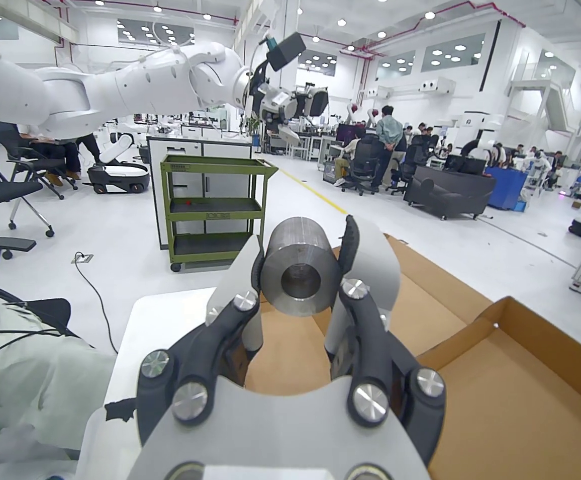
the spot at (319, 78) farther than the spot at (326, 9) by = 101cm.
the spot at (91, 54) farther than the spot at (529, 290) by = 353cm.
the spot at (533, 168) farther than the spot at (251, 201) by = 223cm.
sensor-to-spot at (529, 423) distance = 25cm.
